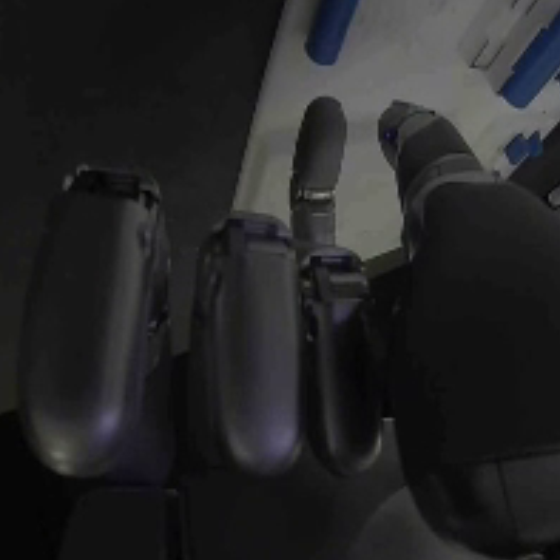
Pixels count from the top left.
- Give me the range from the camera to the spot at (245, 1). Give it in inches.
- 4.8 inches or so.
- Give me the direct distance from the spot at (390, 66) to the blue cylinder near (544, 58). Give it in inches.
- Roughly 3.7 inches in a straight line.
- Tell me how far it is between the spot at (109, 9) and the spot at (206, 98). Give it in inches.
- They're about 2.2 inches apart.
